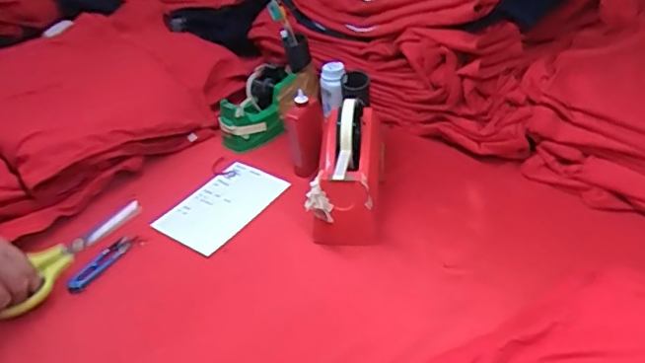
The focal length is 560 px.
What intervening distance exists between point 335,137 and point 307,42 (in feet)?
0.823

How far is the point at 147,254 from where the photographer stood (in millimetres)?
696

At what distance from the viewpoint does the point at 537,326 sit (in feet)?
1.649

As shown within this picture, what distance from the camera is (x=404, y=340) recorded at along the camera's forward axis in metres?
0.563

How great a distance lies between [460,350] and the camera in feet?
1.727

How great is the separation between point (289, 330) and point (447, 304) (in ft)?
0.553

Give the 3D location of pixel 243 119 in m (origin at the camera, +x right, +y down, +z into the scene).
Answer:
(-0.119, -0.092, 0.840)

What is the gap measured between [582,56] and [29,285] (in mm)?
707

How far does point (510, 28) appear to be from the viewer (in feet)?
2.397

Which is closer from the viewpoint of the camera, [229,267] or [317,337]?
[317,337]

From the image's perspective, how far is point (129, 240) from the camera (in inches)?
27.65

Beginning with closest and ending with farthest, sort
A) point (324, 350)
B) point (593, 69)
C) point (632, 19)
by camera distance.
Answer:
point (324, 350), point (593, 69), point (632, 19)

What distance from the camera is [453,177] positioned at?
2.538ft

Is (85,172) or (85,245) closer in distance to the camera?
(85,245)

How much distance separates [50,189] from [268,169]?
0.962 ft

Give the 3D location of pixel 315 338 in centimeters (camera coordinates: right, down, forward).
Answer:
(-0.7, 15.8, 56.4)

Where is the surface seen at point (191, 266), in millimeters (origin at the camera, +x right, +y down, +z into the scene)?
(-157, 102, 675)

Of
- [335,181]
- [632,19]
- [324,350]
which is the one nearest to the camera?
[324,350]

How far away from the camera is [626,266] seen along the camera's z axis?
1.781ft

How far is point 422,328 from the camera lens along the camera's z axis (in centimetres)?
57.2

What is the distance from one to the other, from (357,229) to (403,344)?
15.7cm

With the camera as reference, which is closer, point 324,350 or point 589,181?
point 324,350

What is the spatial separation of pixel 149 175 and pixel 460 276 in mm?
458
